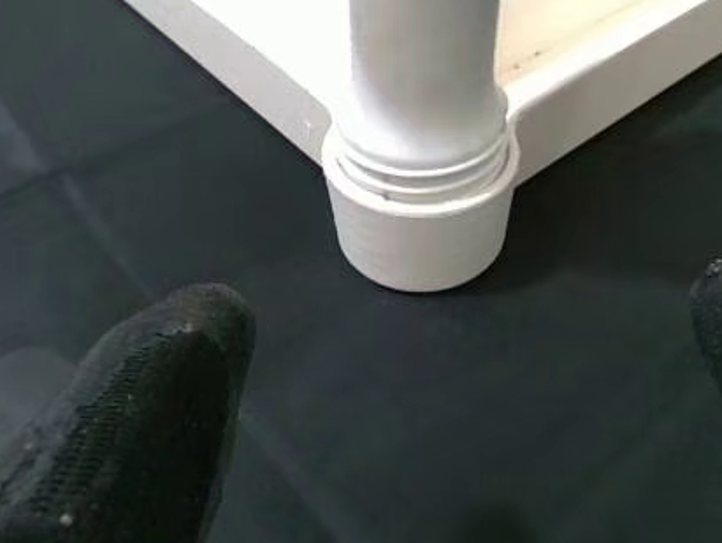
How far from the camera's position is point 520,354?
194 mm

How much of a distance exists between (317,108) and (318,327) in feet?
0.239

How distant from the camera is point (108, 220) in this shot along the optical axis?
25.0 centimetres

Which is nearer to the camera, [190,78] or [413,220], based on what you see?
[413,220]

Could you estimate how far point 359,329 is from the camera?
206 mm

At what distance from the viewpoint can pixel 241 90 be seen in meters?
0.279

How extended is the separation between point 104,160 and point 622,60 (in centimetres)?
19.2

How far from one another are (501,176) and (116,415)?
0.141 m

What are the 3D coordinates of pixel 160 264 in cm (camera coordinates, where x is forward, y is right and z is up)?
(23.2, -6.2, 0.3)

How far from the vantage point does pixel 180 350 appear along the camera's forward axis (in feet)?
0.266

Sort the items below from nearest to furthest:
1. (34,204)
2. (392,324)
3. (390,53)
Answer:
(390,53) → (392,324) → (34,204)

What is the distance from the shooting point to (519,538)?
0.161 metres

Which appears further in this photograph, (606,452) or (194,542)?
(606,452)

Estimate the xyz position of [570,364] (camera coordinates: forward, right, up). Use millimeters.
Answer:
(191, 56, -25)

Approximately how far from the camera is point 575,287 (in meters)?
0.209

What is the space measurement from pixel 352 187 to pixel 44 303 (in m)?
0.102

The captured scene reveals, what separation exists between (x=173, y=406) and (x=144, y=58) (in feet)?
0.932

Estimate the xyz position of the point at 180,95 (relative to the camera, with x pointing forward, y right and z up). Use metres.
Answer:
(0.304, -0.076, 0.074)

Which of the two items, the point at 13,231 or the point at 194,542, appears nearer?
the point at 194,542

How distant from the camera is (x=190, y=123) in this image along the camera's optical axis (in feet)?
0.949

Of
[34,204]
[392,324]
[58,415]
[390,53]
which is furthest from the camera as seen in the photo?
[34,204]

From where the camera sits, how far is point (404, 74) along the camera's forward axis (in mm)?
167

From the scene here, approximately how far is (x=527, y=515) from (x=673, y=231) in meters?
0.110
